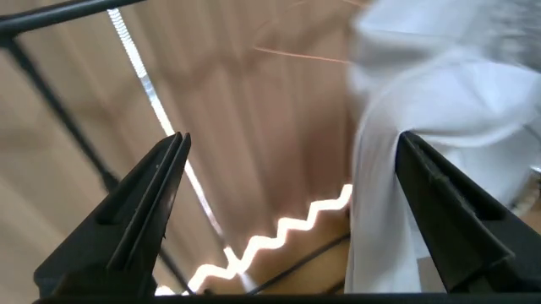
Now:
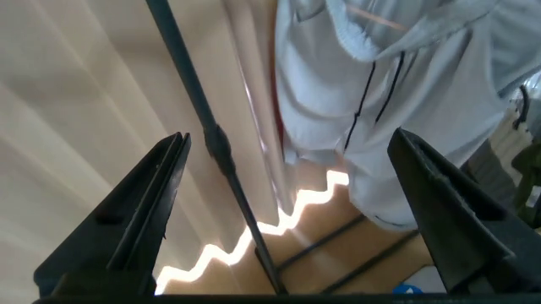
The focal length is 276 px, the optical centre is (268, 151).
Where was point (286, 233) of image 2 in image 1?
[232, 276]
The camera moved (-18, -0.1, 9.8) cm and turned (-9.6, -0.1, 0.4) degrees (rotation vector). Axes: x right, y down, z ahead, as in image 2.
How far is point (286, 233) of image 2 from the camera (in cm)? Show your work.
In image 1: (232, 276)
Lens distortion: small
Without the rotation = (232, 276) rotated by (9.6, 0.1, -0.4) degrees = (235, 224)
Disparity in x = 235 - 286 = -51 px
Pixels from centre = 235 - 268 = -33 px
Depth = (focal length * move right - pixels from centre * move ahead) / disparity = (276 * (-18) - (-33) * 9.8) / (-51) = (-4968 - (-323.4)) / (-51) = -4644.6 / (-51) = 91.1 cm
